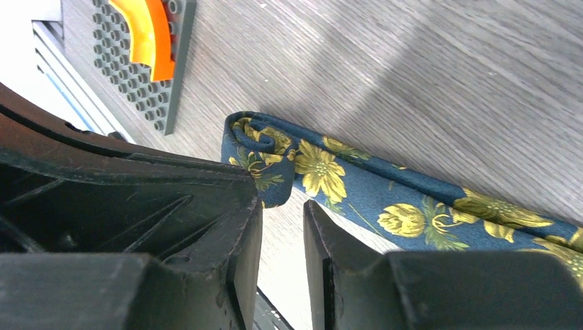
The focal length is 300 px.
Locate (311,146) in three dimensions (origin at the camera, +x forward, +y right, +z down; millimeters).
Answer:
(186, 15, -14)

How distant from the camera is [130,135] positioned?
353 millimetres

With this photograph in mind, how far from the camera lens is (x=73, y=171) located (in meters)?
0.092

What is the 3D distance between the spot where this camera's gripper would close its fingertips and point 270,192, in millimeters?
22

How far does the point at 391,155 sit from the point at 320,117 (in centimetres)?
4.9

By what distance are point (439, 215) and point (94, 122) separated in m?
0.431

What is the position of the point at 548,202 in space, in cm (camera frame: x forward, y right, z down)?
(13.0, 11.6, 1.5)

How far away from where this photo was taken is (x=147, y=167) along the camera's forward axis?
11.8 centimetres

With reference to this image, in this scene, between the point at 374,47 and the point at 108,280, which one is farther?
the point at 374,47

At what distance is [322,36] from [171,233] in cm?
13.1

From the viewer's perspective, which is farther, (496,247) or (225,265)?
(496,247)

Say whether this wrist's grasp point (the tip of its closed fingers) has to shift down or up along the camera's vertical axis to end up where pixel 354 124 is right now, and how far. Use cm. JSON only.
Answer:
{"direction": "up", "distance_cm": 4.4}

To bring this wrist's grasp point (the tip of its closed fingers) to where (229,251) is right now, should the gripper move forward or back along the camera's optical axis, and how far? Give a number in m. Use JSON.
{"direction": "back", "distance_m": 0.069}

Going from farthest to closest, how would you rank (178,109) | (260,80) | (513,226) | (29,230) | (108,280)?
(178,109) > (260,80) > (513,226) > (29,230) > (108,280)

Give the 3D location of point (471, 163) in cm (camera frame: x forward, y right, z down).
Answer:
(14.4, 9.0, -0.3)

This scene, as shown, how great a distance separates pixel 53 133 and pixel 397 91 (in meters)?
0.151

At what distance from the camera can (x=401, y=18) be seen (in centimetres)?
14.1

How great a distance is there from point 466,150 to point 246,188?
0.358 feet

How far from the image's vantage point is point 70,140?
4.28 inches

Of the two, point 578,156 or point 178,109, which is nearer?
point 578,156

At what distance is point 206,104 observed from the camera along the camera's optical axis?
249mm

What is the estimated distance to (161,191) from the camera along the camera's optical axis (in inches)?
4.75

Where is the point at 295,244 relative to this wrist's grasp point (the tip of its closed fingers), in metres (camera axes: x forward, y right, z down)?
(0.092, 0.009, 0.043)

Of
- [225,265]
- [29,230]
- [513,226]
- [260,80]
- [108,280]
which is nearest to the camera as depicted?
[108,280]

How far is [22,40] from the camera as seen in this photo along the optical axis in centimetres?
42.1

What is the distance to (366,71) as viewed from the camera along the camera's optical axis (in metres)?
0.160

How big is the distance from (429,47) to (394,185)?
0.230 ft
